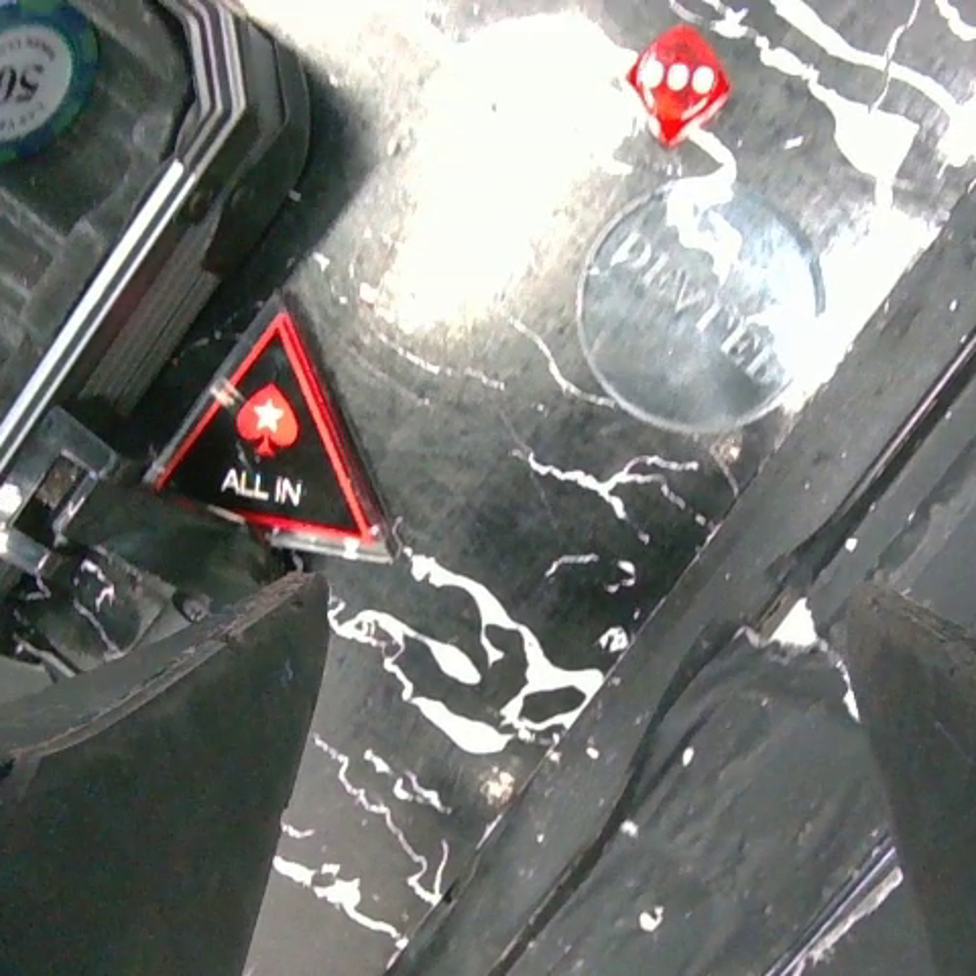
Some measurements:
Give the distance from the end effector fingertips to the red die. 11cm
